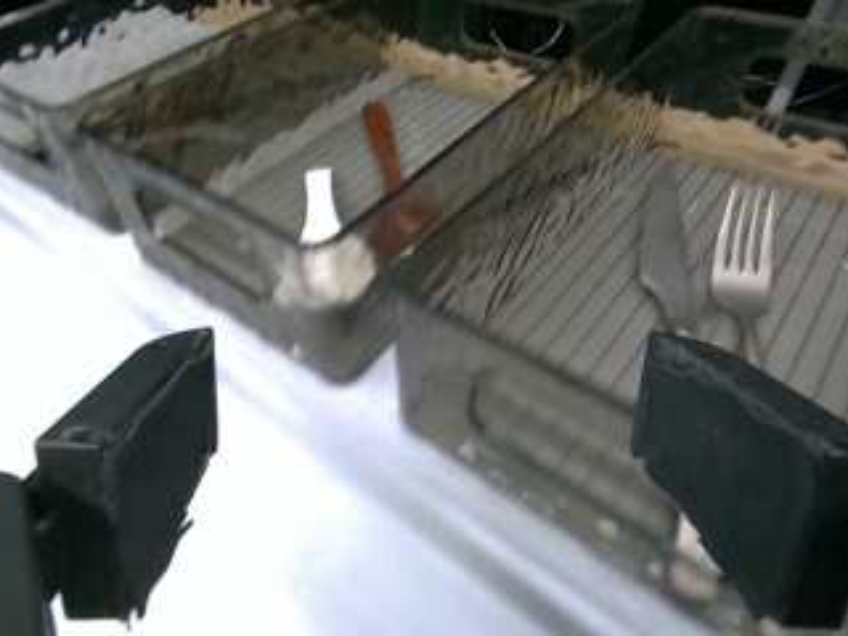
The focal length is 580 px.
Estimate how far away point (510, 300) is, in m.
0.264
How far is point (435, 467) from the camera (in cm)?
21.1
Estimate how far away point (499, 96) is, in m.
0.391
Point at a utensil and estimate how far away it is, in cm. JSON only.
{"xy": [409, 218], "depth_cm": 21.5}
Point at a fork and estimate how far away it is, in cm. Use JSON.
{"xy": [745, 261], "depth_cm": 26.8}
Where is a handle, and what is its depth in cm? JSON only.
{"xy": [377, 120], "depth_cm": 37.9}
